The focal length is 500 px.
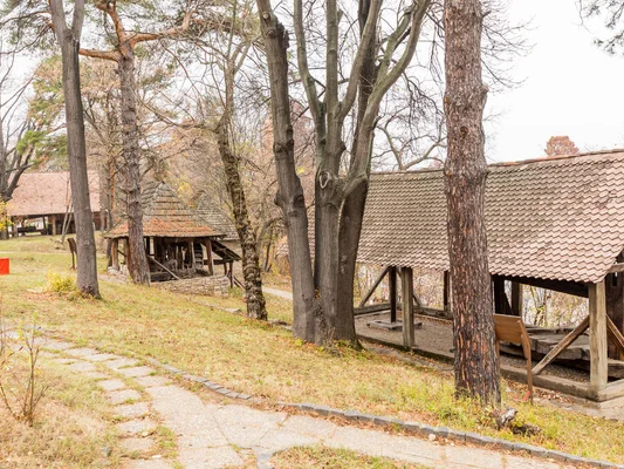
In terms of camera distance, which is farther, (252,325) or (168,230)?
(168,230)

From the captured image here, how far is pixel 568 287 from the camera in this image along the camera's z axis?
11583 millimetres

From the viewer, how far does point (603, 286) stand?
9549 mm

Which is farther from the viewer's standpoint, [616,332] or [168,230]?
[168,230]

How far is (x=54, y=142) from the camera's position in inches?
1006

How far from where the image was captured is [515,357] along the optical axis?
1229 centimetres

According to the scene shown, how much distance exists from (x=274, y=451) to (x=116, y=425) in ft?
5.33

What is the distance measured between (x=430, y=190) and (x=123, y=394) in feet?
33.2

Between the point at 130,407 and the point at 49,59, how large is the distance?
16665mm

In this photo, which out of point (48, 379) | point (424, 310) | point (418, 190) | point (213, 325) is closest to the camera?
point (48, 379)

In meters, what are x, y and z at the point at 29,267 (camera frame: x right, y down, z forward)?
(-10.61, 1.25, 18.66)

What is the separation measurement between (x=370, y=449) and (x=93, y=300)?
846 centimetres

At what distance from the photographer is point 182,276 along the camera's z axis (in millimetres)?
22724

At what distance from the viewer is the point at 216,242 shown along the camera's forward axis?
2438 centimetres

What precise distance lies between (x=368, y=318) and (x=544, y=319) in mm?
9061

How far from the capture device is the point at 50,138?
25.3m

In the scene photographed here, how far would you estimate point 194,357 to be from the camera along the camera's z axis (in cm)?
756

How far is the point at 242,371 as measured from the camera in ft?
23.0

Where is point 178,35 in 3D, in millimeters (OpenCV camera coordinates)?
(-3646, -5419, 13657)

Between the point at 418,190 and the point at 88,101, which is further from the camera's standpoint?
the point at 88,101

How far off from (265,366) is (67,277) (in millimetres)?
6828

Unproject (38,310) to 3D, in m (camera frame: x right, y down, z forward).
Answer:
(-5.37, 1.48, 9.73)

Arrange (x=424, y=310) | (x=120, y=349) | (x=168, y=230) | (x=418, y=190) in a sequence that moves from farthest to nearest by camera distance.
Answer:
(x=168, y=230) → (x=424, y=310) → (x=418, y=190) → (x=120, y=349)
